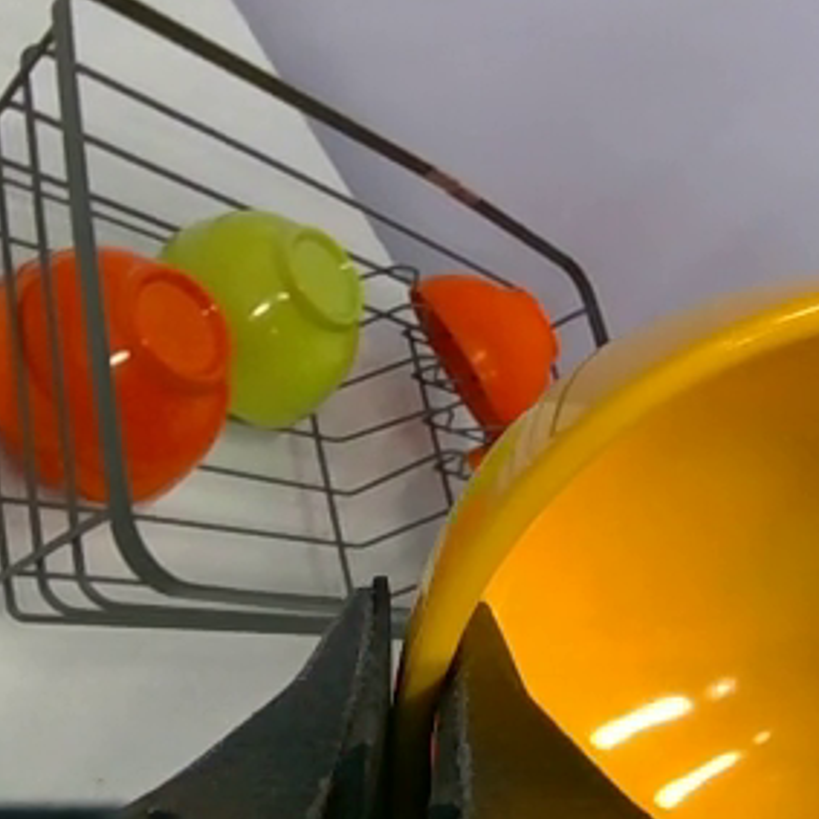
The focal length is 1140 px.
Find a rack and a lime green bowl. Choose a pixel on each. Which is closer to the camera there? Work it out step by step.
Rack: pixel (337, 484), depth: about 62.1 cm
Lime green bowl: pixel (285, 287), depth: about 52.3 cm
Comparison: 52.3 < 62.1
Answer: lime green bowl
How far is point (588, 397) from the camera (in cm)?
12.0
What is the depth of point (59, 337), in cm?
42.4
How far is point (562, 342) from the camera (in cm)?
76.4
